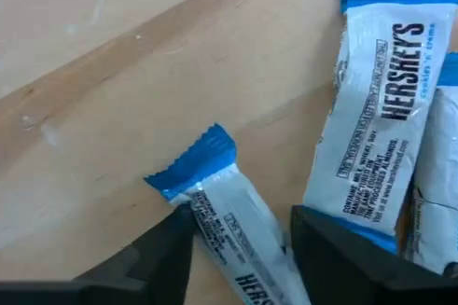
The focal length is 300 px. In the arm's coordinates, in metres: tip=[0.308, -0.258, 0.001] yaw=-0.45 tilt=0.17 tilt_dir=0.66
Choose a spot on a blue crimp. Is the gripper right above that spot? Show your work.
Blue crimp: at (209, 156)
Spot straight below the gripper: (243, 217)
Gap right in the image ≈ -0.013 m
Gap up in the image ≈ 0.024 m
Image right, in the arm's axes = (cos(yaw), sin(yaw)) = (cos(-0.45), sin(-0.45)) = (0.900, -0.435)
Image up, in the arm's axes = (-sin(yaw), cos(yaw)) = (0.435, 0.900)
Move = gap right · image right + gap up · image up = -0.013 · (0.900, -0.435) + 0.024 · (0.435, 0.900) = (-0.001, 0.027) m
Goal = tip + move = (0.308, -0.258) + (-0.001, 0.027) = (0.307, -0.231) m
Length of the move = √((-0.001)² + 0.027²) = 0.027 m
Lined up (within 0.02 m)? 0.027 ≥ 0.02, so no
